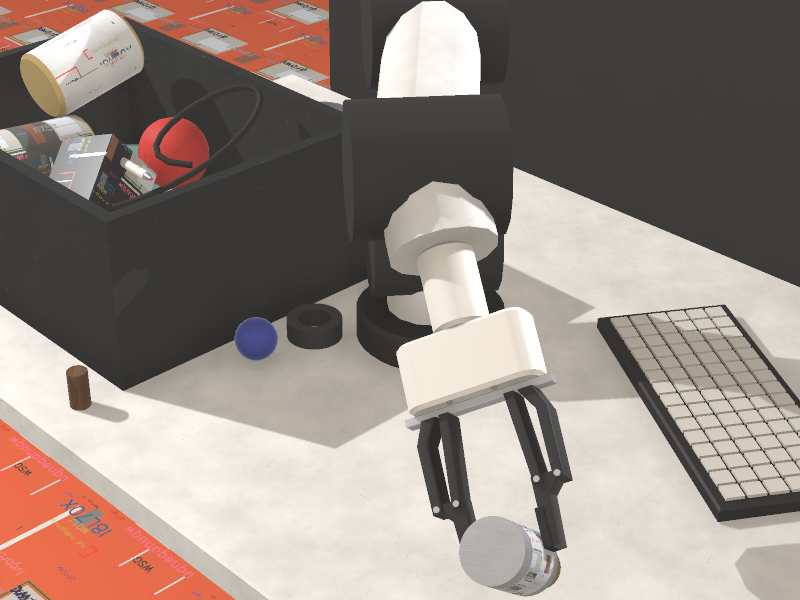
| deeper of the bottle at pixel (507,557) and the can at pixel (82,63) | can |
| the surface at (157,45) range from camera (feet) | 5.4 |
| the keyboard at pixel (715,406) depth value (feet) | 4.3 |
